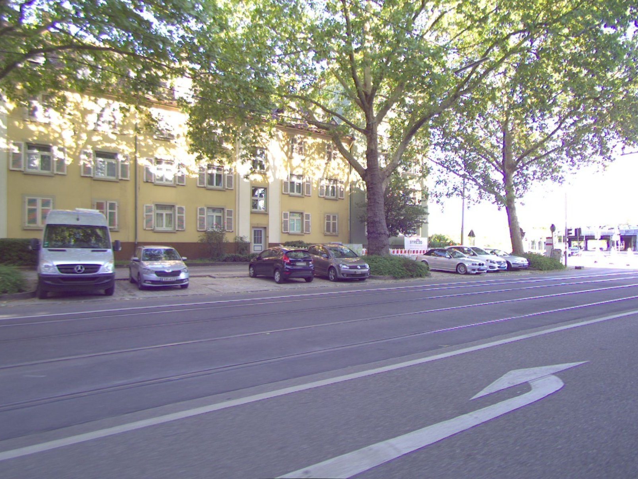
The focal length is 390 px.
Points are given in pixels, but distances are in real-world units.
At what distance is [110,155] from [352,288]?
63.1 feet

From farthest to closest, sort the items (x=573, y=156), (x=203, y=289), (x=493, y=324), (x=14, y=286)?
(x=573, y=156), (x=203, y=289), (x=14, y=286), (x=493, y=324)

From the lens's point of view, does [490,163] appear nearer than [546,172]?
Yes

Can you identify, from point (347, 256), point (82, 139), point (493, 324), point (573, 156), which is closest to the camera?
point (493, 324)

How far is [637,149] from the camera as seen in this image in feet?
88.9

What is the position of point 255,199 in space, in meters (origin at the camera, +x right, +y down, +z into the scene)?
(-4.83, -2.90, 29.58)

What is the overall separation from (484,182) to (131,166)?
23249 millimetres

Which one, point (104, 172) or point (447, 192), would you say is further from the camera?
point (447, 192)

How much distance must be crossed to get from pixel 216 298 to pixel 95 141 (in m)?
18.0

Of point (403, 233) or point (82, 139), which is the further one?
point (403, 233)

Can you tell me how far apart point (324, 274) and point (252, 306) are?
10681 mm

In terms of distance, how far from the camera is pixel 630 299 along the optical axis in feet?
35.5

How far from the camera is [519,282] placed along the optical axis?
1563 cm

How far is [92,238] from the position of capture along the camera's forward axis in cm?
1291

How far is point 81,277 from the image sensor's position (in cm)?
1083

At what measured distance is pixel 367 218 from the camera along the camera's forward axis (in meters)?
20.5

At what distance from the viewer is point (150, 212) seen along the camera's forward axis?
2509 centimetres

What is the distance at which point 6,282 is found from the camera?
10.6m

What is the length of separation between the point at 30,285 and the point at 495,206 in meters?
25.4

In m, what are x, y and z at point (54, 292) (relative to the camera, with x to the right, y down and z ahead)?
(-8.38, 1.61, 12.21)

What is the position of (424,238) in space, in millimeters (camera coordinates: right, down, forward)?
(10232, -67, 38406)

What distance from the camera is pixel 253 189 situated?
31.6m

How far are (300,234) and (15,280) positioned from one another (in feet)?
72.7
